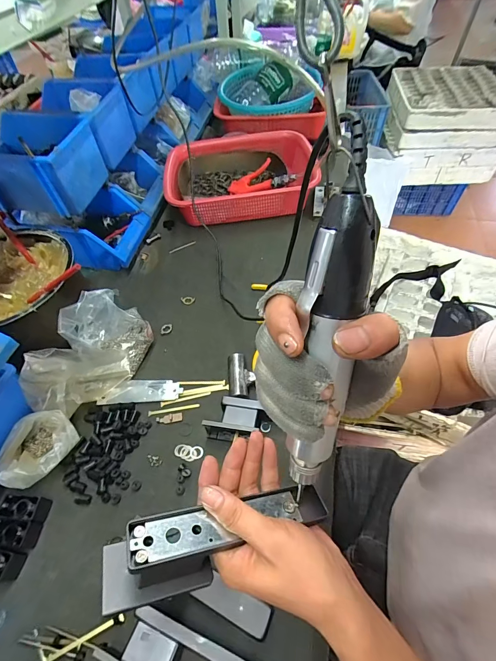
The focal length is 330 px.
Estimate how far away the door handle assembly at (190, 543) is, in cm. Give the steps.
Opposite edges: (102, 573), (324, 505)
Actual size ~ 19.1 cm
Size in the image = sqrt((324 - 102)**2 + (573 - 505)**2) = 232 px
Distance = focal length * actual size / size in the image = 330 * 19.1 / 232 = 27.2 cm
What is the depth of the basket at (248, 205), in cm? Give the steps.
Opposite edges: (162, 187), (305, 170)
Actual size ~ 35.7 cm
Size in the image = sqrt((305 - 162)**2 + (187 - 170)**2) = 144 px
Distance = focal length * actual size / size in the image = 330 * 35.7 / 144 = 81.8 cm
